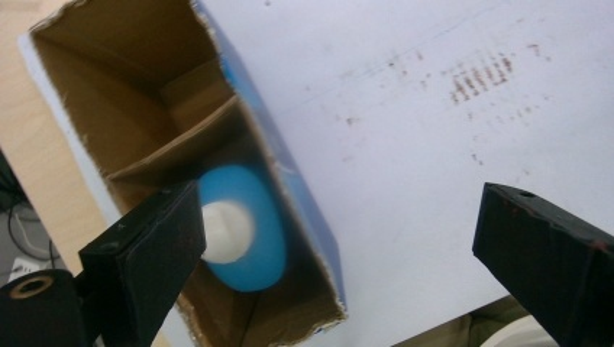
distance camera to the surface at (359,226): 35.2 cm.
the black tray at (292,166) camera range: Not in the image.
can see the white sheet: Yep.
